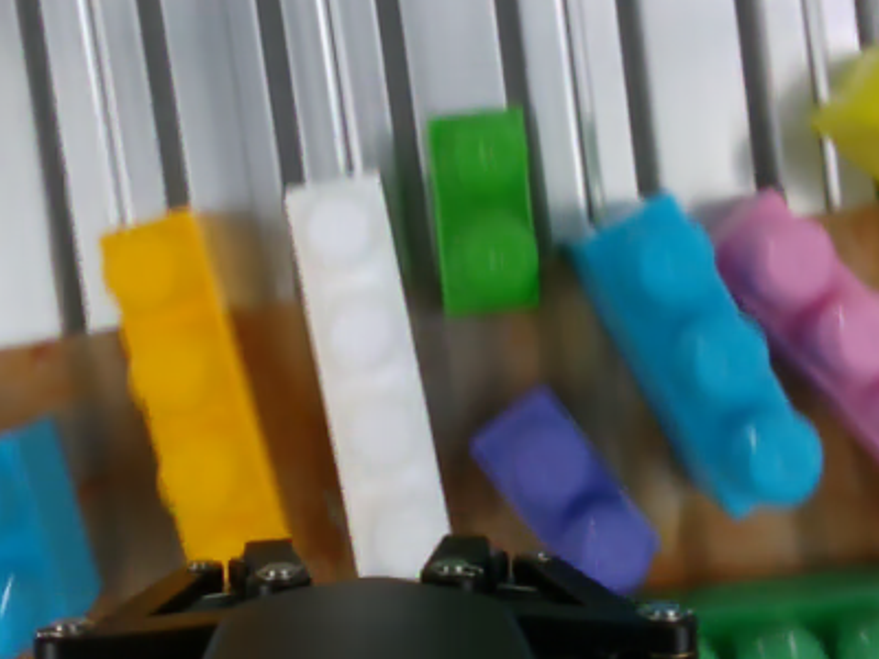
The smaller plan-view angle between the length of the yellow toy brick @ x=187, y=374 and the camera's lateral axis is 75°.
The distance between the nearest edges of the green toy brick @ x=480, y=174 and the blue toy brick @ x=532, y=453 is 1 inch.
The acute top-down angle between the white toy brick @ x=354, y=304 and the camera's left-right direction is 79°.
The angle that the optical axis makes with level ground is 85°.
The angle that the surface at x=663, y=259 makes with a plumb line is 79°.
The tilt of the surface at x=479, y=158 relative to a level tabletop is 5°.
